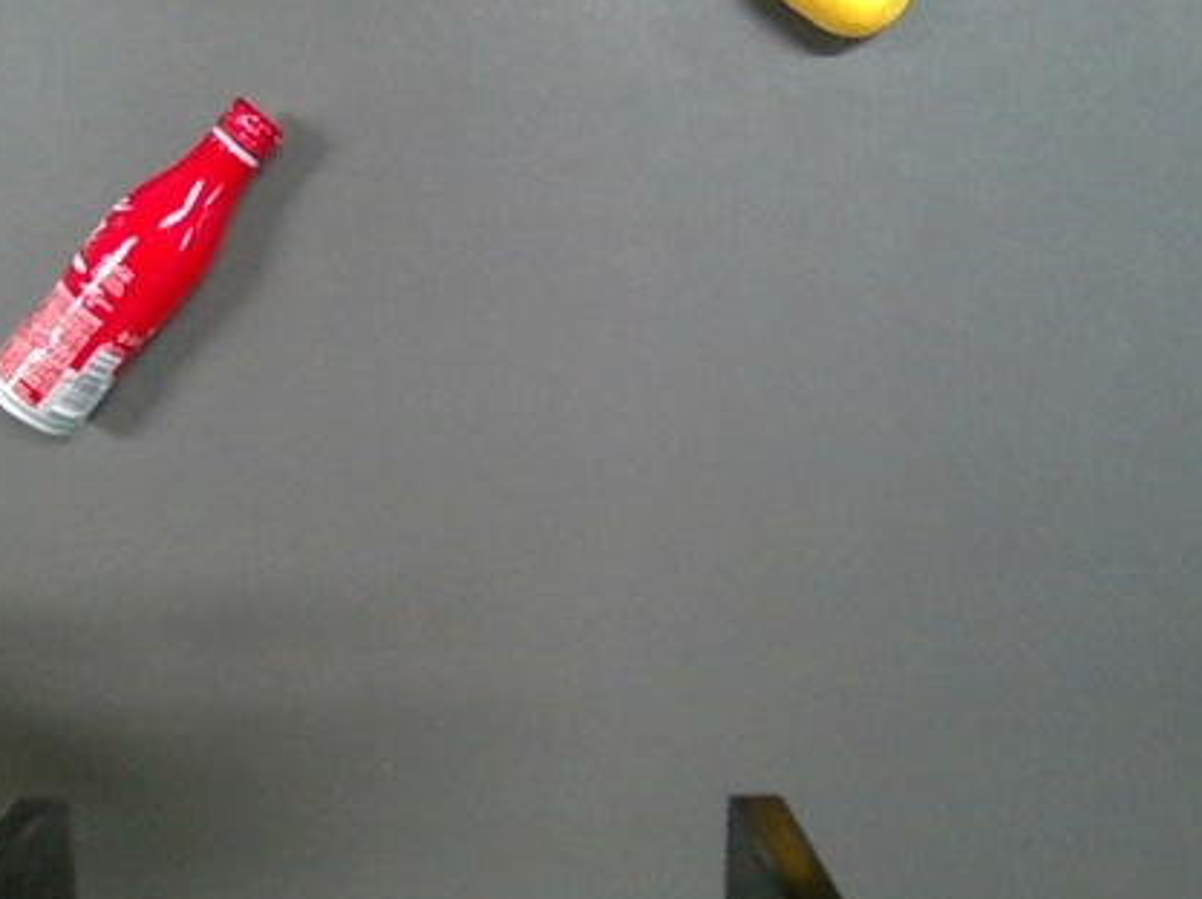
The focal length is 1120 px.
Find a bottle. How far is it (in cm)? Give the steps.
Location: (139, 263)
Endpoints: (17, 419), (258, 114)
Apparent size = sqrt((258 - 17)**2 + (419 - 114)**2) = 389 px
Actual size ~ 18.8 cm
Depth = focal length * actual size / apparent size = 1120 * 18.8 / 389 = 54.1 cm
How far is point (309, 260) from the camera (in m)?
0.570
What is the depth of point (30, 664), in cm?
60.4
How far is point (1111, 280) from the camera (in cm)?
55.9
